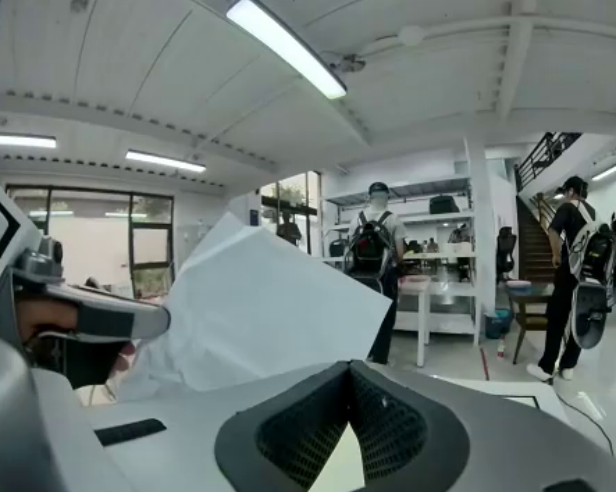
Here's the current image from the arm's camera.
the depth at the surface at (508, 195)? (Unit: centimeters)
311.6 cm
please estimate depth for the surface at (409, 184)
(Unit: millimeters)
2172 mm
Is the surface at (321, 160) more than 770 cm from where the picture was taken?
nope
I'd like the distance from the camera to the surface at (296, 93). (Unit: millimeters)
2169 mm
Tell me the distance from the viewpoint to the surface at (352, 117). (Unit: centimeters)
250.1 cm
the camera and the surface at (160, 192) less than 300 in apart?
yep
